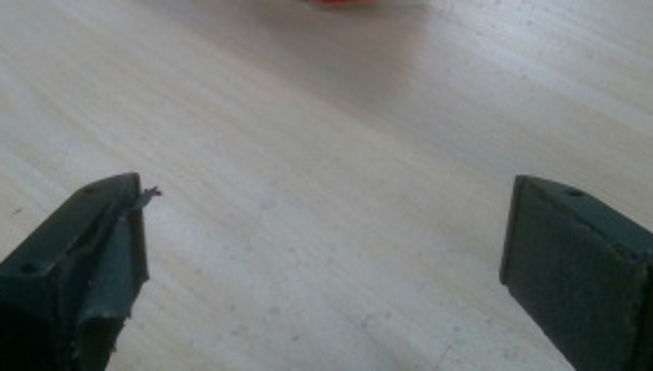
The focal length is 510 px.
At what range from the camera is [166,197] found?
0.522 feet

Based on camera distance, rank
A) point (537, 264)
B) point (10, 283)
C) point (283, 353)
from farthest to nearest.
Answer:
1. point (283, 353)
2. point (537, 264)
3. point (10, 283)

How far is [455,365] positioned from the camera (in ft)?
0.457

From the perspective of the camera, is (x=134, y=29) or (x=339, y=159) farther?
(x=134, y=29)

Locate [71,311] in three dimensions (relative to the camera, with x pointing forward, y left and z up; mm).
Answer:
(65, 34, -17)

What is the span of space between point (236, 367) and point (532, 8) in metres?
0.186

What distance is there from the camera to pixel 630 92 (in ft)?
0.646

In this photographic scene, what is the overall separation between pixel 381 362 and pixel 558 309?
0.197ft

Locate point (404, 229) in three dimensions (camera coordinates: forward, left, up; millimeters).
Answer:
(160, -23, -13)

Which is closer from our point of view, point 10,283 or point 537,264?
point 10,283

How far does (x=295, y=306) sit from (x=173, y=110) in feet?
0.275

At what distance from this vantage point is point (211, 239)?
152 millimetres

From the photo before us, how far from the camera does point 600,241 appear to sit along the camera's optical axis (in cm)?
7.9

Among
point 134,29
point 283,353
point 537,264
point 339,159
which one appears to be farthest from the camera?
point 134,29

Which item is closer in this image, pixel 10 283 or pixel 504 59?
pixel 10 283

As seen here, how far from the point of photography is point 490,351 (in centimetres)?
14.2

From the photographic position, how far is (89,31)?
197 mm

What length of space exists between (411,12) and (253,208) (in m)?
0.113

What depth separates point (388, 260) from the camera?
15.3 centimetres

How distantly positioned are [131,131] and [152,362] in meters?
0.080

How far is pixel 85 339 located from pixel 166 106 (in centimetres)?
12.4

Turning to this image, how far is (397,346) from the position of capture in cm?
14.0

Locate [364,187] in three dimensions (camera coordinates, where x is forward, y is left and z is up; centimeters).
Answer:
(16.6, -1.2, -0.1)
